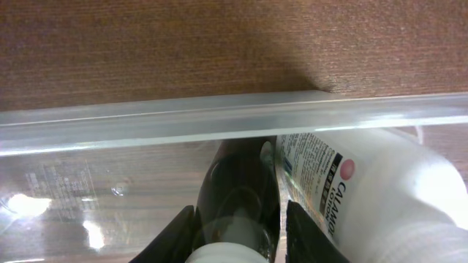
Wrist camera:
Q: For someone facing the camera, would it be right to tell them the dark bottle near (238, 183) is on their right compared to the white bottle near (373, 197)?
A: yes
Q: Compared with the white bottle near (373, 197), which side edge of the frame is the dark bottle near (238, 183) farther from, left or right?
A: right
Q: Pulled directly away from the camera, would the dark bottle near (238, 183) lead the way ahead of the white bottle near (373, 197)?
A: yes
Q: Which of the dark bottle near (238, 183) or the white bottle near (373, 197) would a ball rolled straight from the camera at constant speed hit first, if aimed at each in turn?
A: the white bottle
